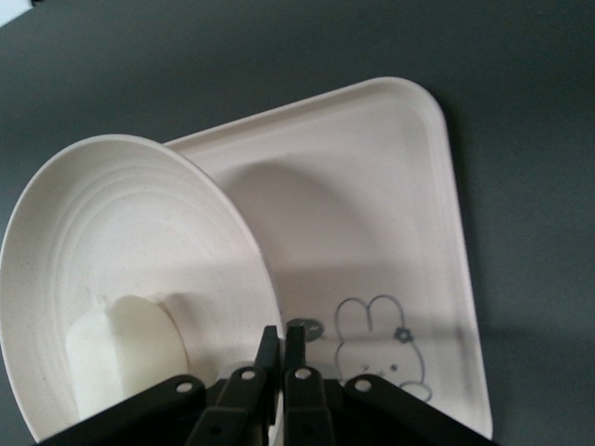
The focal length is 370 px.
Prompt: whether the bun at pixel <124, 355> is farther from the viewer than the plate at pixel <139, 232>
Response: No.

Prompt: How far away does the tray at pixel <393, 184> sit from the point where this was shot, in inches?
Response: 8.3 in.

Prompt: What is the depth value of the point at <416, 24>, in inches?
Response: 8.1 in.

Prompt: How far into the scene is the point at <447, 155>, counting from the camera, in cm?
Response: 19.9 cm.

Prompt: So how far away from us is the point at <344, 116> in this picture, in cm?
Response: 22.3 cm.

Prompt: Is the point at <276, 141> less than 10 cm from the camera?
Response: No.

